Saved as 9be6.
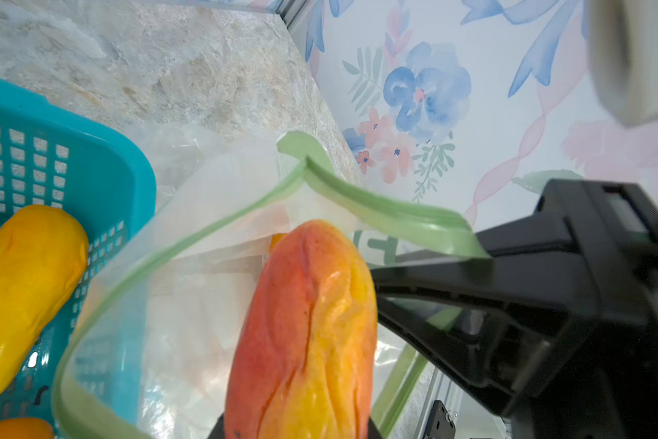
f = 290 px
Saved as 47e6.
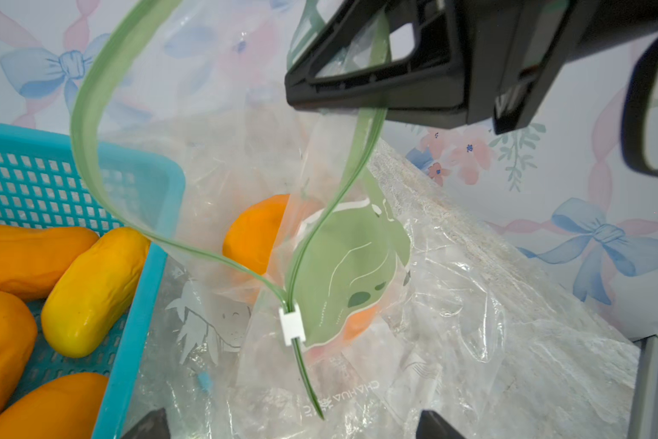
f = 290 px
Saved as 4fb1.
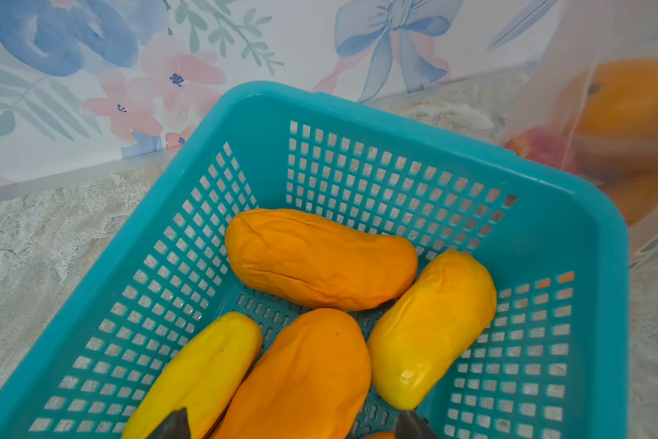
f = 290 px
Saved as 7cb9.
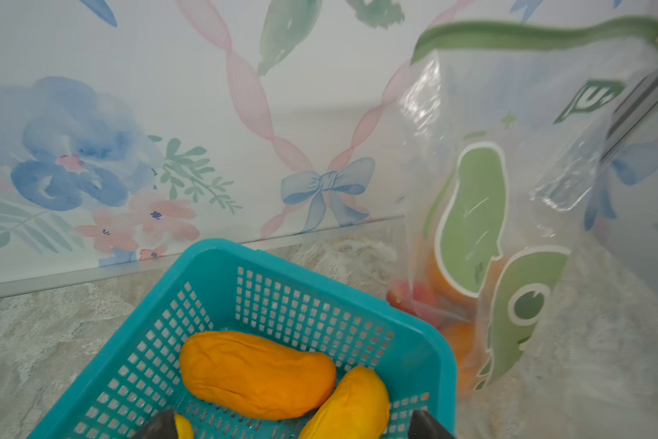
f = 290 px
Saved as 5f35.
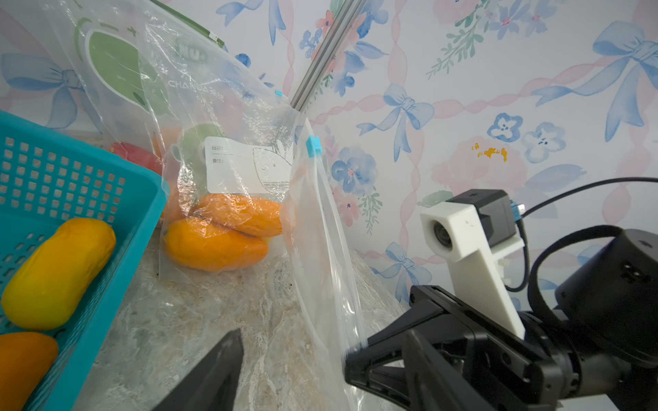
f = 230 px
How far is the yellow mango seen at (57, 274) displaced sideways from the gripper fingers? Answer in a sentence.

Laterally, the yellow mango seen at (57, 274) lies away from the gripper tips by 25.8 centimetres left.

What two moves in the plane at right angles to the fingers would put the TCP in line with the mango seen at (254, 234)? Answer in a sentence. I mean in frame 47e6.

The sideways and vertical offset from the gripper's axis to the mango seen at (254, 234) is 3.0 centimetres left and 0.7 centimetres up.

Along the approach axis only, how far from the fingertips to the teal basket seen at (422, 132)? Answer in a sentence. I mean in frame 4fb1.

Depth-wise, along the approach, the teal basket seen at (422, 132) lies in front of the fingers by 14.4 centimetres.

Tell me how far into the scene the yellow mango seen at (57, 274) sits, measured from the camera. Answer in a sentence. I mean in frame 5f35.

The depth of the yellow mango seen at (57, 274) is 22.2 centimetres.

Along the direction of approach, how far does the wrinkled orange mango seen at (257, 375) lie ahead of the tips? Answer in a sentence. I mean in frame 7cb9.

The wrinkled orange mango seen at (257, 375) lies ahead of the gripper tips, along the gripper axis, by 12.6 centimetres.

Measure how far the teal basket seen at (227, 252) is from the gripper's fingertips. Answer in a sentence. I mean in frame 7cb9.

Measured at the fingertips, my distance to the teal basket seen at (227, 252) is 21.1 centimetres.

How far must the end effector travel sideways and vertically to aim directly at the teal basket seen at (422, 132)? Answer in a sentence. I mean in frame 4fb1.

You point straight at the teal basket seen at (422, 132) after moving 8.6 centimetres right and 7.3 centimetres up.

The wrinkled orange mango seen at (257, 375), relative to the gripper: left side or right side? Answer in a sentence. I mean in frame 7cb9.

With respect to the fingers, the wrinkled orange mango seen at (257, 375) is located on the left.

